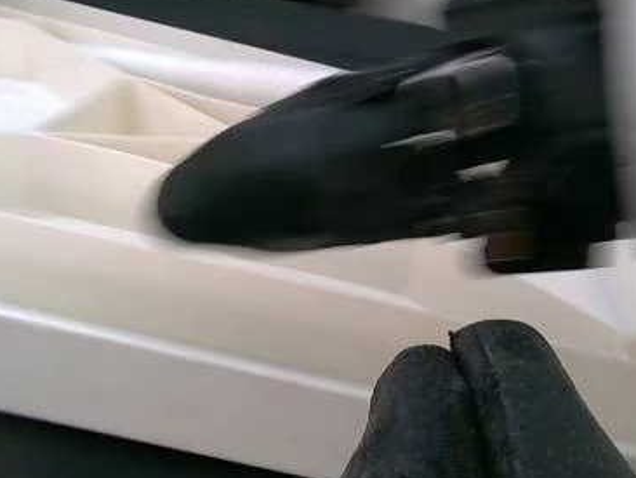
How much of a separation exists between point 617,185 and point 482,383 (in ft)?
0.27

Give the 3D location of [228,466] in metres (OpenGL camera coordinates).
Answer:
(-0.024, -0.062, -0.194)

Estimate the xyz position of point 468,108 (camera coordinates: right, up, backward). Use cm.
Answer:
(3.0, 2.6, -14.3)

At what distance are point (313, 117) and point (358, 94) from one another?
0.036 ft

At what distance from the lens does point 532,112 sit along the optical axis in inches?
5.46

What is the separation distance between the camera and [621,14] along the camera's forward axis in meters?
0.13

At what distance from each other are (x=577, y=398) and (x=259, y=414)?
0.12 m

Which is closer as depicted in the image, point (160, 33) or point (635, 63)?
point (635, 63)

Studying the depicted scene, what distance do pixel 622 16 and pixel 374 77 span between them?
0.05 metres

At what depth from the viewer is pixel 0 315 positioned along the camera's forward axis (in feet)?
0.61

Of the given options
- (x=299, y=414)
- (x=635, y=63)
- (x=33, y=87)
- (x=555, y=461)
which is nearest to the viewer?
(x=555, y=461)

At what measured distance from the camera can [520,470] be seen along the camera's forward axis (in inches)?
2.42

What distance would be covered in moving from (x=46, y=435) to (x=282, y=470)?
0.07 metres

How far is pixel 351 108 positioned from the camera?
6.05 inches

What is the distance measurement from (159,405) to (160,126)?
0.20 m

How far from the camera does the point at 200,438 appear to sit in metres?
0.19

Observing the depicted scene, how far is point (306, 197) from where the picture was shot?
15.7cm

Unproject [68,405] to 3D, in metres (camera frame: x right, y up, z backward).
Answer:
(-0.065, -0.044, -0.195)

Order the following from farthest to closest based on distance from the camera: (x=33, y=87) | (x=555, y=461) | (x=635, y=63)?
(x=33, y=87)
(x=635, y=63)
(x=555, y=461)

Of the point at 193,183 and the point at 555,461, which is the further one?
the point at 193,183

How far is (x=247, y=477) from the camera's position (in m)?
0.19

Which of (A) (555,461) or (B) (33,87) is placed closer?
(A) (555,461)

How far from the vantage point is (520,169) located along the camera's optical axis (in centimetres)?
14.6
